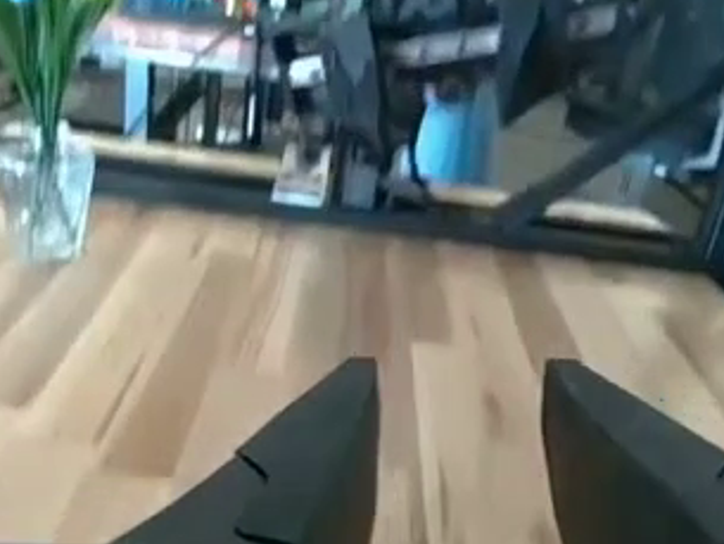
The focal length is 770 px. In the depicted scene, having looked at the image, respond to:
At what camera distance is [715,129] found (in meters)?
0.722

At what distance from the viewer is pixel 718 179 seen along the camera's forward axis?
29.13 inches

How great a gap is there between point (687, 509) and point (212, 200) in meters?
0.711

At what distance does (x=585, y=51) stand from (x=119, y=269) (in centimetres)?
39.0

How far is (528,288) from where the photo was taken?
67.8 centimetres

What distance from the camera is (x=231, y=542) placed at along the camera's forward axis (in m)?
0.059

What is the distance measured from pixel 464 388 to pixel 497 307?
135mm

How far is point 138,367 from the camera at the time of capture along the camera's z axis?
0.493 m

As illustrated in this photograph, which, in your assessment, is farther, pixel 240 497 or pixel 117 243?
pixel 117 243

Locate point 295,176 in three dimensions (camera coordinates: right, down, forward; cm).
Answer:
(-6.7, -9.7, 79.1)

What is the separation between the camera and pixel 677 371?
57.7 cm

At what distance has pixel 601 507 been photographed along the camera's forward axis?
8.2 cm

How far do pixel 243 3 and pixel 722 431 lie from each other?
171.4cm

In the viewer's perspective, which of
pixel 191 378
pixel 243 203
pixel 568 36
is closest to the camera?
pixel 568 36

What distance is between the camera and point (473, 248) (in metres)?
0.749

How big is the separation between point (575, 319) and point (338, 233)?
0.775 ft

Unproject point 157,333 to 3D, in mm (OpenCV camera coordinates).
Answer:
(-138, 42, 532)

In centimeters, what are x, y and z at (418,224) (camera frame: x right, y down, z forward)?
(5.7, -4.7, 75.2)

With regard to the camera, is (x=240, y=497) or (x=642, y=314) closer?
(x=240, y=497)

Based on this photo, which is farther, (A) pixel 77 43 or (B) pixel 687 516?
(A) pixel 77 43

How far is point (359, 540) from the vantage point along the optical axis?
8.5cm

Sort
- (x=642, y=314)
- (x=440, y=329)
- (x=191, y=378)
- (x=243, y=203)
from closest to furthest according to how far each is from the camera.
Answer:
(x=191, y=378)
(x=440, y=329)
(x=642, y=314)
(x=243, y=203)

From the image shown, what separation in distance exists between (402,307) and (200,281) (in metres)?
0.160
